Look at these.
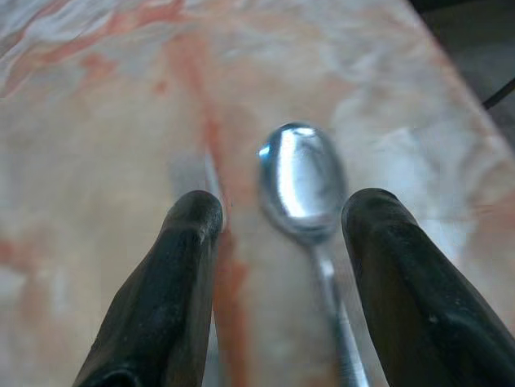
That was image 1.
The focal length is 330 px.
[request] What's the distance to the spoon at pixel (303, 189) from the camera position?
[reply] 14.5 cm
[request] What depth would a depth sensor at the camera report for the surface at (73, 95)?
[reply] 24.1 cm
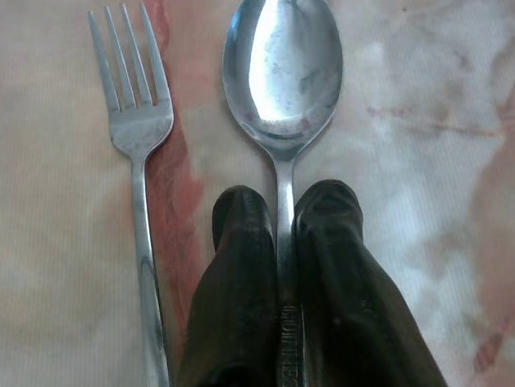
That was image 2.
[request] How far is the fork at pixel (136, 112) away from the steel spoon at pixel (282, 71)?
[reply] 5.3 cm
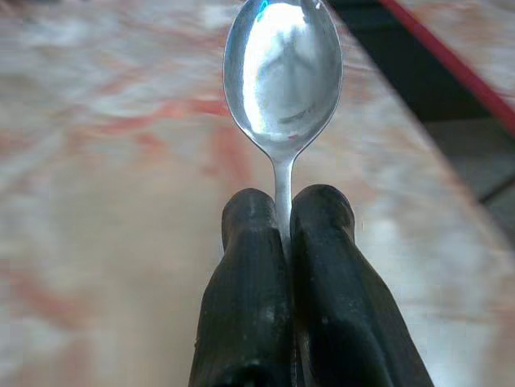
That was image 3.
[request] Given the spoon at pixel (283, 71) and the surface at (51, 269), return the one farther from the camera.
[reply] The surface at (51, 269)
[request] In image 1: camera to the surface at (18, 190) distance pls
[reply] 20.2 cm
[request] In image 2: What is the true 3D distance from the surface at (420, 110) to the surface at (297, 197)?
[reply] 5.2 cm
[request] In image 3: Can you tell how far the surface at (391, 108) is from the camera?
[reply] 30.2 cm
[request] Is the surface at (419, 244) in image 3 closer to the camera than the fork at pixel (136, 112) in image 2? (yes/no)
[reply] No
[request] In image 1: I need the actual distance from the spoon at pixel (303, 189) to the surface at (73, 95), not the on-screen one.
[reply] 19.7 cm
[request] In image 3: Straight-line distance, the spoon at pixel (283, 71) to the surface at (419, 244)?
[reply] 14.2 cm
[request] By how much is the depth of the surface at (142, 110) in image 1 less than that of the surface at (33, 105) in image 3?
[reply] 13.5 cm
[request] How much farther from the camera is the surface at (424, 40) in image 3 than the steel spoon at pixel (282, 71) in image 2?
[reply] 29.1 cm
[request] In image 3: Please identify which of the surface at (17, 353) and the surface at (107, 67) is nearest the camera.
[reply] The surface at (17, 353)
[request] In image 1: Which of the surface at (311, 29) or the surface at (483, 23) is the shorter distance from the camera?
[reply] The surface at (311, 29)
